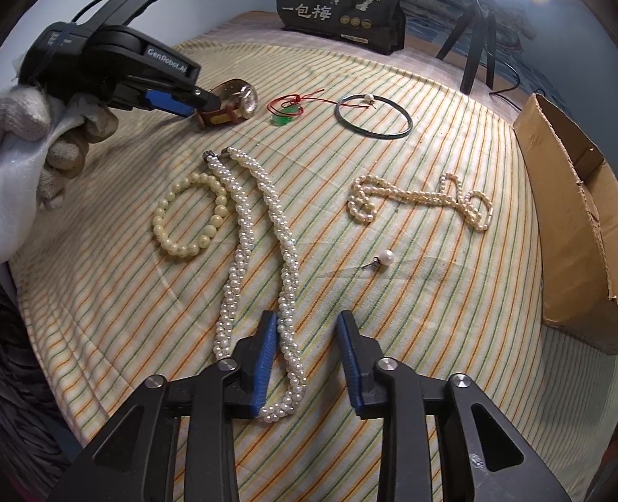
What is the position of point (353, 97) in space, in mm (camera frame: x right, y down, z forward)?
(43, -148, 203)

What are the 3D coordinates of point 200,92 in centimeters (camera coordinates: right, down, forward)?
(-8.8, -13.0, 15.8)

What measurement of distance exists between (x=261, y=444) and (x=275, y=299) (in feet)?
0.256

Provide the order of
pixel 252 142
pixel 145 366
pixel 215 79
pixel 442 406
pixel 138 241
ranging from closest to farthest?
1. pixel 442 406
2. pixel 145 366
3. pixel 138 241
4. pixel 252 142
5. pixel 215 79

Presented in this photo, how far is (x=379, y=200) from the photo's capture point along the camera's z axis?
0.496 feet

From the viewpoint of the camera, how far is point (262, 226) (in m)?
0.145

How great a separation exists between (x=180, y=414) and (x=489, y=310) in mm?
163

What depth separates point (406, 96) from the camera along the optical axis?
209 millimetres

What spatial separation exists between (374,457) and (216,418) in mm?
90

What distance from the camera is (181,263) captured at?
13.6cm

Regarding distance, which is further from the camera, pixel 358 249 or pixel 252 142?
pixel 252 142

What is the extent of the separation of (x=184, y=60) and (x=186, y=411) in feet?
0.605

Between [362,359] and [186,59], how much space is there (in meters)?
0.191

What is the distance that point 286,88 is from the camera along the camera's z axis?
21.3 cm

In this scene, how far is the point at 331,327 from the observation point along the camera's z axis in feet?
0.392

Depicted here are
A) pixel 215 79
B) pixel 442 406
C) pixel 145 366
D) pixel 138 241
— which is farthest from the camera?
pixel 215 79

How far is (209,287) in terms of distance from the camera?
0.129 metres

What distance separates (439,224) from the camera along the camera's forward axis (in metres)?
0.142

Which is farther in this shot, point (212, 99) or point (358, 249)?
point (212, 99)

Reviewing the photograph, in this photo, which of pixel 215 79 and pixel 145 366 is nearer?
pixel 145 366

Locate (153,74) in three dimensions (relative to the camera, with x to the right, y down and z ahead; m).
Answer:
(-0.095, -0.108, 0.100)

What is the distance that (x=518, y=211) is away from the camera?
14.7cm

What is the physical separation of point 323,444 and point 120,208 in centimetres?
21.4
